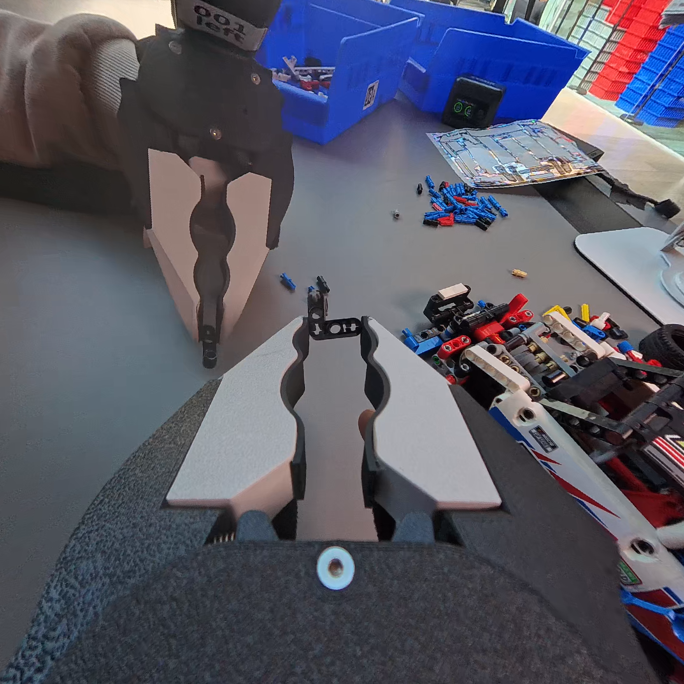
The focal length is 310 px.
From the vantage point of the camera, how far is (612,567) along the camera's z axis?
0.435 ft

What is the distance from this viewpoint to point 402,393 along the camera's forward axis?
9.0 cm

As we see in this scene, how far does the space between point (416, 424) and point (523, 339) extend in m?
0.163

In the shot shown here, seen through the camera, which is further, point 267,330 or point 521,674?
point 267,330

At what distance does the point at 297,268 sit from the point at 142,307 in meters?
0.117

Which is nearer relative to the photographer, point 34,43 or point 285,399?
point 285,399

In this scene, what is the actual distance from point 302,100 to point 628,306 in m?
0.402

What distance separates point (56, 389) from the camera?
0.171 m

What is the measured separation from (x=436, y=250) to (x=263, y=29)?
0.211 metres

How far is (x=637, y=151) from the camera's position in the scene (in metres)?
2.900

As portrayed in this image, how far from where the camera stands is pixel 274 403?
0.086 m

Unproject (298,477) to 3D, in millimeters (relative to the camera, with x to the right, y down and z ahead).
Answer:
(-10, 32, 72)

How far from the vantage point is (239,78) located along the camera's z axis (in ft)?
0.580

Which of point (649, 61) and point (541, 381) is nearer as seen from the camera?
point (541, 381)

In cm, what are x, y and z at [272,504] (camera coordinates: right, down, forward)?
(-1.6, 3.6, 6.9)

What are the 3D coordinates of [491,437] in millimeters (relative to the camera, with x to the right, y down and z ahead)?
(37, 24, 77)

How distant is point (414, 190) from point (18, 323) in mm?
376

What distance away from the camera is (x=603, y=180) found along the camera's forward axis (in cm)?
46.7

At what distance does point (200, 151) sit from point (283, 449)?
0.182 m

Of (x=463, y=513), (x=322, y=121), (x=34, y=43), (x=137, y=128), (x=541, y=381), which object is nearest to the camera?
(x=463, y=513)

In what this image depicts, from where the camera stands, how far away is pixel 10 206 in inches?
9.84

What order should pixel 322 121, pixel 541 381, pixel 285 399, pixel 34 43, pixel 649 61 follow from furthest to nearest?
pixel 649 61 > pixel 322 121 > pixel 34 43 > pixel 541 381 > pixel 285 399

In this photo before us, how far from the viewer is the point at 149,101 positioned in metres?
0.158
